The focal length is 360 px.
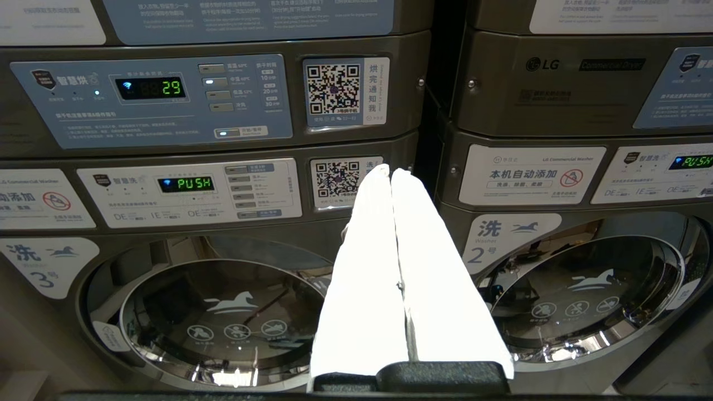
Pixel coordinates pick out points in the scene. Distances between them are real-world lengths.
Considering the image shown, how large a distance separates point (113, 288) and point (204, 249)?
0.722 feet

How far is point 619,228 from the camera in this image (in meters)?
0.64

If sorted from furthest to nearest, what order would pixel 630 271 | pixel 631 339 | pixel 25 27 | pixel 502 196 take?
pixel 631 339 > pixel 630 271 > pixel 502 196 > pixel 25 27

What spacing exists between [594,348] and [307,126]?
0.93 metres

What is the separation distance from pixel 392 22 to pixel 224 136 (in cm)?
23.8

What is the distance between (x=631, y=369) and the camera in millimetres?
1125

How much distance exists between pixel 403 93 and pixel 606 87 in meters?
0.25

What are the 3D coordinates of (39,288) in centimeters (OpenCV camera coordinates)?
(-57.8, 15.1, 66.0)

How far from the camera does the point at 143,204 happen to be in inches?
20.09

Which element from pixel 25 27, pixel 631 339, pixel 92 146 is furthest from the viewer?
pixel 631 339

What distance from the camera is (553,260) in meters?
0.70

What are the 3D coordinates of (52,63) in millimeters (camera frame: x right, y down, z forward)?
(-320, -148, 382)

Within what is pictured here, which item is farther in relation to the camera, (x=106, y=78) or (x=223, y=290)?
(x=223, y=290)

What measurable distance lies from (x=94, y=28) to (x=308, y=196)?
30.4 cm

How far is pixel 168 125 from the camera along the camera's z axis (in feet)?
1.43

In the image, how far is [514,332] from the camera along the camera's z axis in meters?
0.85

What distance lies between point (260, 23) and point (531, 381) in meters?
1.09

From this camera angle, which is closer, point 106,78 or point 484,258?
point 106,78

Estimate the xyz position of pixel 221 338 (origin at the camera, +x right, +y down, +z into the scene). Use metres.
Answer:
(-0.286, 0.281, 0.767)

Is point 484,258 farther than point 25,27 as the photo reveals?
Yes

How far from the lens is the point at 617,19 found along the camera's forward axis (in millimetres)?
401

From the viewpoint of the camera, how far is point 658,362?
3.412ft

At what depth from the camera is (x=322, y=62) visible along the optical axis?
412mm
